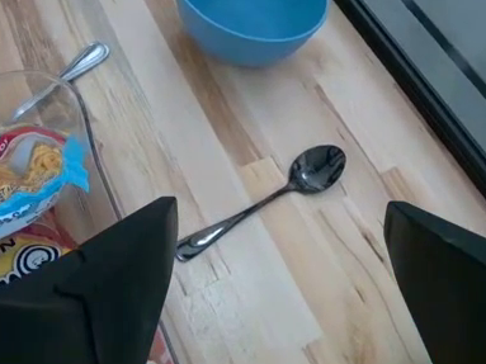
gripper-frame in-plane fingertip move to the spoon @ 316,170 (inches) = right: 2.0, down: 3.5
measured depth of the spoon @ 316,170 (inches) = 14.1
